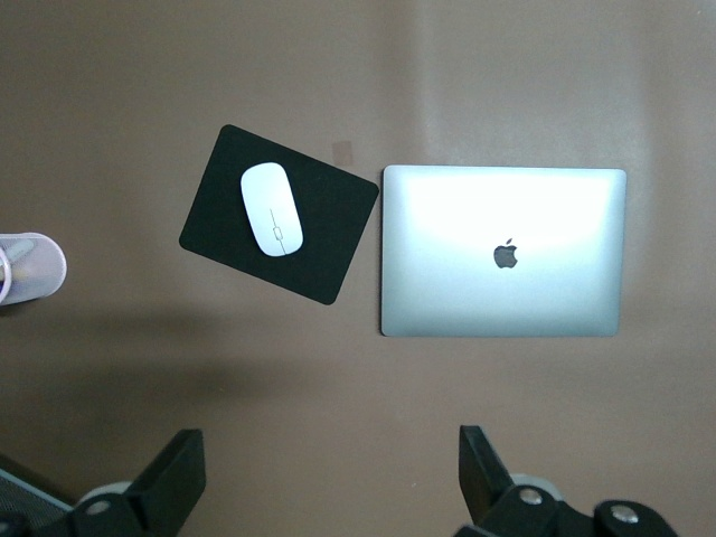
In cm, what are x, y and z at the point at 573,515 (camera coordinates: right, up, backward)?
(5.2, -5.9, -10.5)

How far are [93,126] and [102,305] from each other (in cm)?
21.9

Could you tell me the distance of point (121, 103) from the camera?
0.518 metres

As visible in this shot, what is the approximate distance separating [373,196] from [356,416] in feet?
0.925

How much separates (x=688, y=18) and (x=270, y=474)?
2.527 ft

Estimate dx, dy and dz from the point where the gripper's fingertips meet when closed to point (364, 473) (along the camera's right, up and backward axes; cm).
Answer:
(1.4, -20.1, -40.3)

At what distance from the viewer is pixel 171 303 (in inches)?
21.33

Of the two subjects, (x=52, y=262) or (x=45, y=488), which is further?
(x=45, y=488)

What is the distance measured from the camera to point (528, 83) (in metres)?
0.525

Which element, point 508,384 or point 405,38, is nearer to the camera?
point 405,38

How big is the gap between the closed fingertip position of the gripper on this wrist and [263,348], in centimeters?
40.3

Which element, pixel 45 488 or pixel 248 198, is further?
pixel 45 488

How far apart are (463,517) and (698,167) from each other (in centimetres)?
54.3

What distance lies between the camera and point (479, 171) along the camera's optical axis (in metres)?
0.528

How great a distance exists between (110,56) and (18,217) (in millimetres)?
227

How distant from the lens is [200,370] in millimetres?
551

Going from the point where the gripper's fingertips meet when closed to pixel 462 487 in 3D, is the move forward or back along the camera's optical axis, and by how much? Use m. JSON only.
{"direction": "back", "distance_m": 0.020}

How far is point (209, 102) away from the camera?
1.706ft

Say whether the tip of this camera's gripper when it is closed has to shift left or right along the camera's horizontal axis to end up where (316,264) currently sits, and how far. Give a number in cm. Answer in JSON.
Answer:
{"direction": "left", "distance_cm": 4.6}

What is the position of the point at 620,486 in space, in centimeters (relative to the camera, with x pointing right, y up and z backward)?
(34.7, -28.6, -57.6)

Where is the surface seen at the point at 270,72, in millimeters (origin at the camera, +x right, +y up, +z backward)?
(-110, 242, -518)

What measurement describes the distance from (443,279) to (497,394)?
0.169 metres

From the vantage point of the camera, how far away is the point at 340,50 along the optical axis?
51.7 cm

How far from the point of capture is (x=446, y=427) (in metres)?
0.564

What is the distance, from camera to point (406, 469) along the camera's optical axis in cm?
56.8
